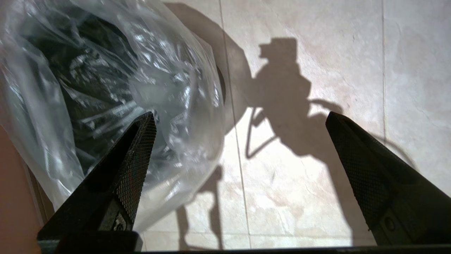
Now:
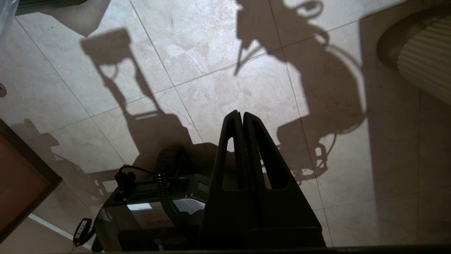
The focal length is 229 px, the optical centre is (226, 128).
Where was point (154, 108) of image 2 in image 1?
[216, 248]
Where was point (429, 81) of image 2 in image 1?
out of view
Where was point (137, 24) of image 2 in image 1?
[235, 167]
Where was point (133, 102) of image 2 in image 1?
[195, 233]
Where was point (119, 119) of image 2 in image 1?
[172, 244]
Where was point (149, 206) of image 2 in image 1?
out of view
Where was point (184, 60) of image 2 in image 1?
[271, 214]
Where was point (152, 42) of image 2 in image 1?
[244, 187]
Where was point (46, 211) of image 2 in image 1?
out of view
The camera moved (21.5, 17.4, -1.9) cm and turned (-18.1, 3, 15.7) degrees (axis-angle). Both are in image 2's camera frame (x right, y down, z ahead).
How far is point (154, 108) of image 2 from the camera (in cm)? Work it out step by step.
Same point in image 1: (216, 248)
Lens distortion: small
Without the rotation = (216, 248) rotated by (18.1, -3, -15.7) degrees = (226, 167)
Disparity in x = 226 - 154 = 72 px
Pixels from centre = 226 - 226 = 0 px
Depth = (focal length × move right - pixels from centre × move ahead) / disparity = (229 × 21.5 - 0 × (-1.9)) / 72 = (4923.5 - 0) / 72 = 4923.5 / 72 = 68.4 cm
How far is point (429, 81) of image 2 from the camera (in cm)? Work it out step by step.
Same point in image 1: out of view, so can't triangulate
Depth ≈ 39.5 cm
